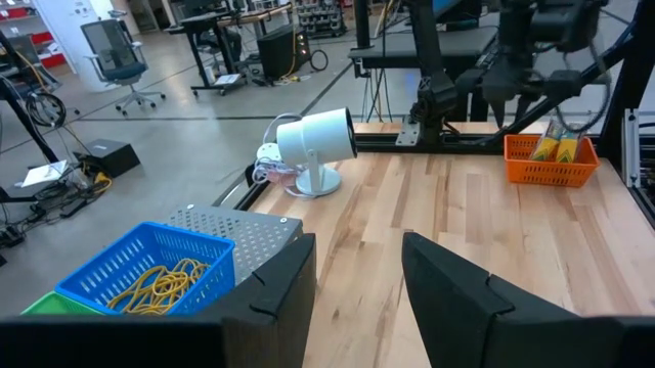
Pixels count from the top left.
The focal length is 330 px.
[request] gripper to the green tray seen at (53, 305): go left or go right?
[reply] left
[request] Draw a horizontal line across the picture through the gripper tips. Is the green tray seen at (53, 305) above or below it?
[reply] below
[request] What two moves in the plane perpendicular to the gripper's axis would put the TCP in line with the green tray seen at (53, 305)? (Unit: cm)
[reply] left: 29.2 / down: 17.1
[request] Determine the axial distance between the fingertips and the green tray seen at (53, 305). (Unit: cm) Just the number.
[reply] 17.4
